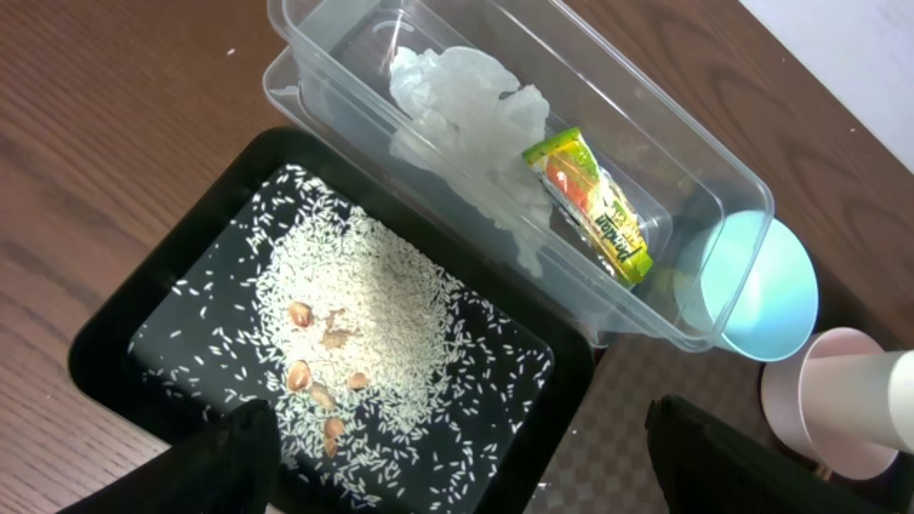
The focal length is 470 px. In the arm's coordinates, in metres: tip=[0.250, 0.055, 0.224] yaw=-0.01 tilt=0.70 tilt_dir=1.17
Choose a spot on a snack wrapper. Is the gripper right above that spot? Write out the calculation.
Snack wrapper: pixel (586, 193)
Where the gripper would land: (352, 367)
Error right in the picture ≈ 0.169 m
Error up in the picture ≈ 0.132 m
Picture right, in the arm's axes = (cos(yaw), sin(yaw)) = (cos(-0.01), sin(-0.01)) = (1.000, -0.010)
Picture up, in the arm's axes = (-sin(yaw), cos(yaw)) = (0.010, 1.000)
Move = error right * picture right + error up * picture up = 0.169 * (1.000, -0.010) + 0.132 * (0.010, 1.000) = (0.170, 0.130) m
Goal = tip + move = (0.250, 0.055) + (0.170, 0.130) = (0.420, 0.185) m
Length of the move = sqrt(0.170^2 + 0.130^2) = 0.214 m
Lined up (within 0.02 m)? 0.214 >= 0.02, so no
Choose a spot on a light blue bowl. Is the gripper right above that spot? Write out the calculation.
Light blue bowl: pixel (776, 309)
Where the gripper would land: (352, 367)
Error right in the picture ≈ 0.353 m
Error up in the picture ≈ 0.048 m
Picture right, in the arm's axes = (cos(yaw), sin(yaw)) = (cos(-0.01), sin(-0.01)) = (1.000, -0.010)
Picture up, in the arm's axes = (-sin(yaw), cos(yaw)) = (0.010, 1.000)
Move = error right * picture right + error up * picture up = 0.353 * (1.000, -0.010) + 0.048 * (0.010, 1.000) = (0.353, 0.044) m
Goal = tip + move = (0.250, 0.055) + (0.353, 0.044) = (0.603, 0.099) m
Length of the move = sqrt(0.353^2 + 0.044^2) = 0.356 m
Lined up (within 0.02 m)? 0.356 >= 0.02, so no
